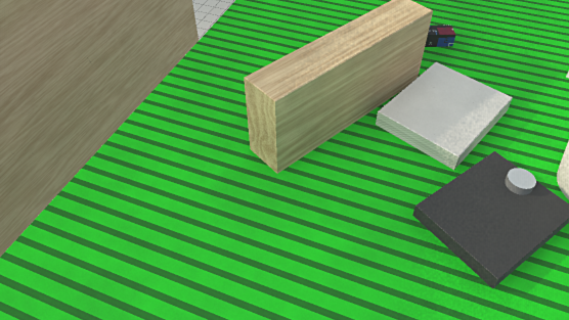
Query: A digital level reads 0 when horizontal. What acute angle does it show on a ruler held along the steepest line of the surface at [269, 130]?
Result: 90 degrees.
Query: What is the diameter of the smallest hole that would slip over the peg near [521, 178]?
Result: 2.4 cm.
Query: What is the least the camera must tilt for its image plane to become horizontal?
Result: 41 degrees.
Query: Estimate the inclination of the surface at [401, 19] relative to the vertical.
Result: 90 degrees.
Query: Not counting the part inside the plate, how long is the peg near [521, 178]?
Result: 0.9 cm.
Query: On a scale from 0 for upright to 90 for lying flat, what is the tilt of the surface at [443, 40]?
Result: 0 degrees.
